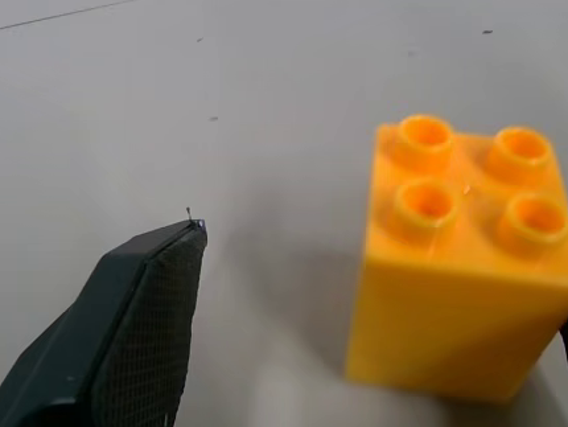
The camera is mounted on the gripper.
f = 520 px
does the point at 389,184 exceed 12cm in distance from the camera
no
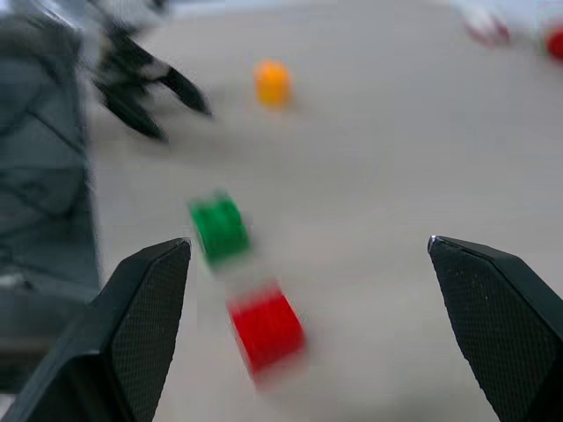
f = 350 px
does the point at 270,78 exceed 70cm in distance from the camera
no
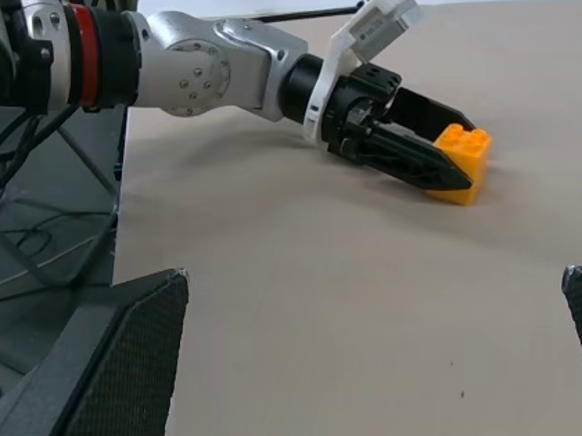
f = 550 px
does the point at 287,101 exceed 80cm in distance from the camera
no
